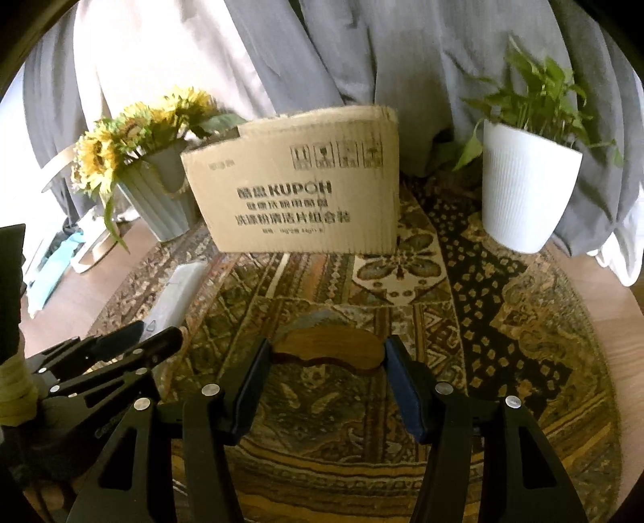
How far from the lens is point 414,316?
8.37 inches

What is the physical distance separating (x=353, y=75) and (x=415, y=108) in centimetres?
11.1

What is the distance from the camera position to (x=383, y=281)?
249 mm

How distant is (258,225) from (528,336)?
0.309 metres

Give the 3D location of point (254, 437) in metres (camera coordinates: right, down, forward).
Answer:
(-0.053, 0.118, 0.150)

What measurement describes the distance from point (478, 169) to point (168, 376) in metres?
0.533

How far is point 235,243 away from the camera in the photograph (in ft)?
0.991

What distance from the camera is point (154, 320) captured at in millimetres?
158

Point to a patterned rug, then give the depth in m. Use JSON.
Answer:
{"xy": [503, 306], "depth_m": 0.200}

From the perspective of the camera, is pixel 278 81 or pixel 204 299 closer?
pixel 204 299

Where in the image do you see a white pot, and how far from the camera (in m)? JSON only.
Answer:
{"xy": [523, 201], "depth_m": 0.208}

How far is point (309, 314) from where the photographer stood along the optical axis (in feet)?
0.755

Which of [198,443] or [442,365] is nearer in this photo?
[198,443]

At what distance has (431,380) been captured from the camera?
0.078m

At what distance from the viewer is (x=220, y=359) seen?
0.204 metres

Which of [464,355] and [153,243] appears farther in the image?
[153,243]

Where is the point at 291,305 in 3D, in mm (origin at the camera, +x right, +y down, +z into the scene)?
(-34, 28, 242)

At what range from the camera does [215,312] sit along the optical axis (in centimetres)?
24.6

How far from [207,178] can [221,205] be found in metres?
0.038
